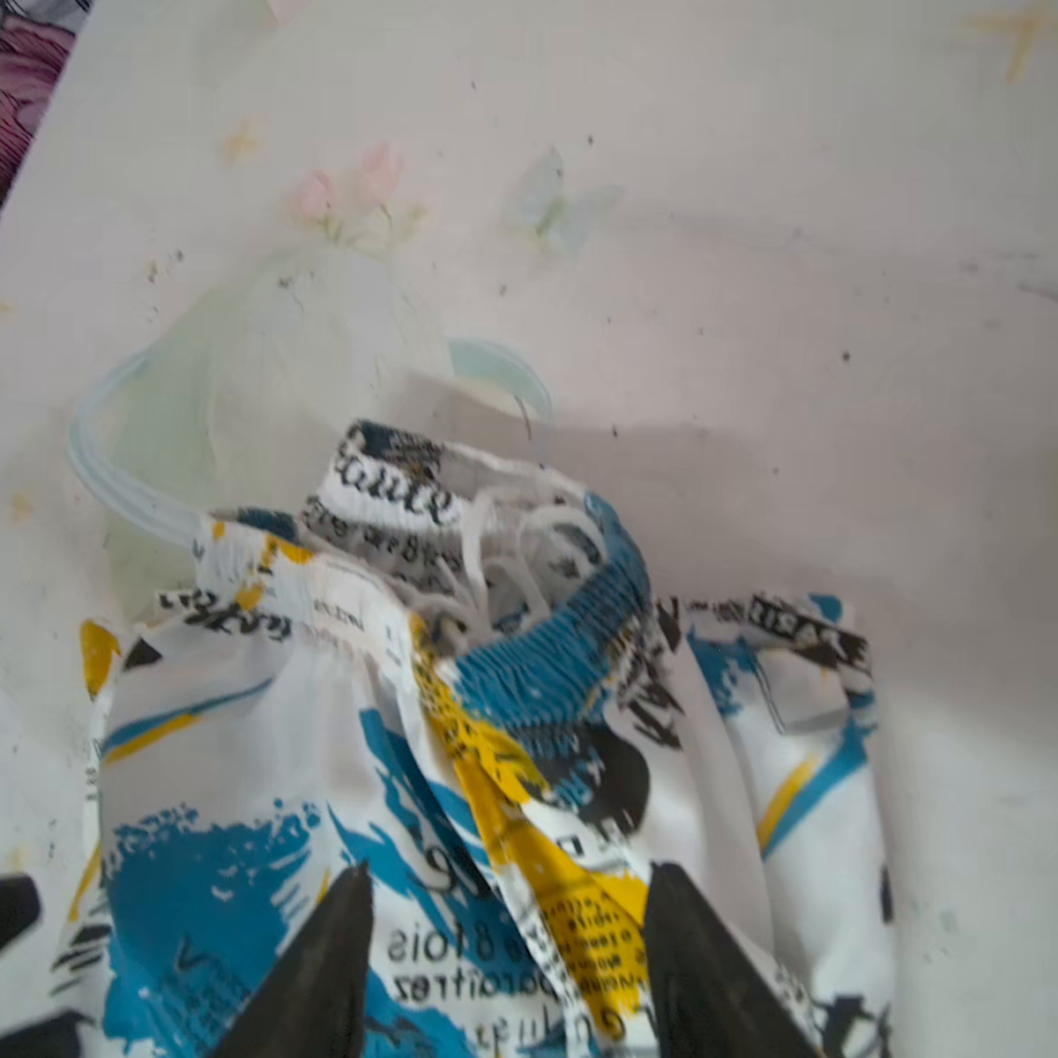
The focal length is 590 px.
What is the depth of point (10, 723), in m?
0.30
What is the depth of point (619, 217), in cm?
21.6
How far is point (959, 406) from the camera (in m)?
0.17
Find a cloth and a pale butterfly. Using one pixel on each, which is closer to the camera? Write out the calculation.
Cloth: pixel (423, 692), depth ≈ 15.5 cm
Pale butterfly: pixel (558, 218), depth ≈ 22.6 cm
Depths: 15.5 < 22.6
Answer: cloth
